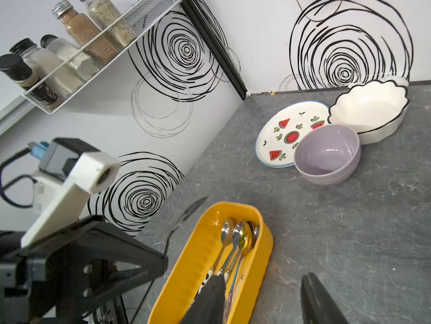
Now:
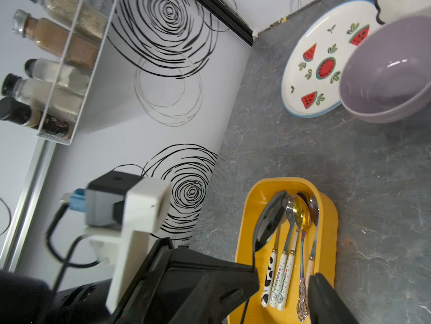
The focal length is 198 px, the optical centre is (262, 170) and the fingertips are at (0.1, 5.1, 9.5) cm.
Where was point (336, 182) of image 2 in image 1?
[278, 220]
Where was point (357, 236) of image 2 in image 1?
[283, 264]
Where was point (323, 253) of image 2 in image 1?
[251, 271]
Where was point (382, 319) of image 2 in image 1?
out of view
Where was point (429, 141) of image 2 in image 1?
[342, 205]
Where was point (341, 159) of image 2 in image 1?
[286, 203]
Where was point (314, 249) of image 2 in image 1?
[246, 269]
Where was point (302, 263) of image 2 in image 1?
[234, 281]
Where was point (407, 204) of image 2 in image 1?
[321, 245]
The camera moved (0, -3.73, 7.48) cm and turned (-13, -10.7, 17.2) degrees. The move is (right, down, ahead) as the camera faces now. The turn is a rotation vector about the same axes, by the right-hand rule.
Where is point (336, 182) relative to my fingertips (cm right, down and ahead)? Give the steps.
In image 1: (278, 220)
Lens distortion: small, but non-square pixels can throw off triangulation
Depth: about 31.1 cm
Right of the camera = (x - centre x) * depth / focal length = (336 - 262) * 31.1 / 198 = 11.6 cm
Down from the camera = (y - centre y) * depth / focal length = (182 - 170) * 31.1 / 198 = 1.9 cm
From the fingertips = (right, down, depth) - fingertips = (11.6, 1.9, 31.1) - (0.1, 5.1, 9.5) = (11.5, -3.2, 21.6) cm
Between the fingers? no
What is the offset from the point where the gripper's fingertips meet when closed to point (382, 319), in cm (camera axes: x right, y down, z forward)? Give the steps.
In image 1: out of view, so can't triangulate
Depth: about 22.7 cm
Right of the camera: about 13.8 cm
Down from the camera: about 15.9 cm
From the fingertips = (right, down, depth) - fingertips = (13.8, 15.9, 22.7) - (0.1, 5.1, 9.5) = (13.7, 10.8, 13.2) cm
Between the fingers? no
